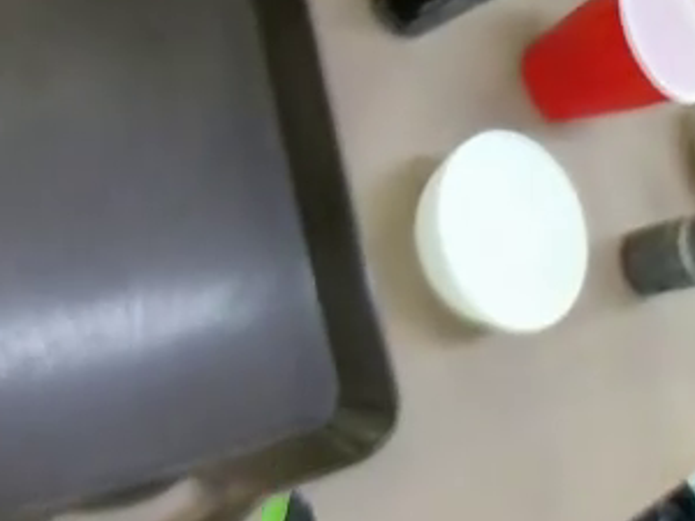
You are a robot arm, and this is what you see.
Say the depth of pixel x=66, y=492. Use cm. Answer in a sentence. Its depth is about 34.1 centimeters.
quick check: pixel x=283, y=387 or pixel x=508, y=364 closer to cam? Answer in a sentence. It's pixel x=283, y=387.
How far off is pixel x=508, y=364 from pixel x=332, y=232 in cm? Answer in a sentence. I'd say 14.9 centimeters.
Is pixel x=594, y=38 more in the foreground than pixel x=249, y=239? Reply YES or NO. NO
